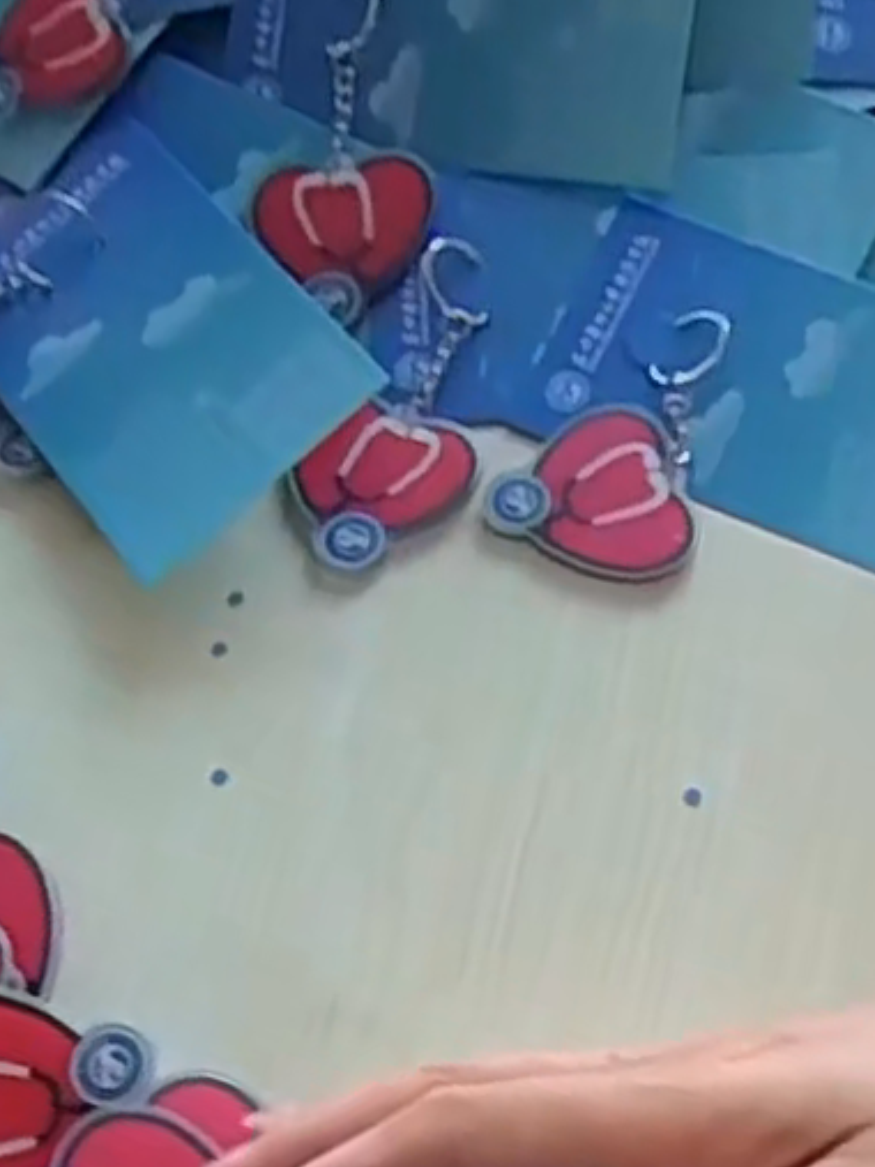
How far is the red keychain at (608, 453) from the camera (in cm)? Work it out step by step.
Opposite edges: (491, 531), (730, 321)
Actual span ~ 8.7 cm
Span in pixels = sqrt((730 - 491)**2 + (531 - 321)**2) = 318 px
Focal length ~ 1480 px
Depth = focal length * actual span / span in pixels = 1480 * 8.7 / 318 = 40.5 cm
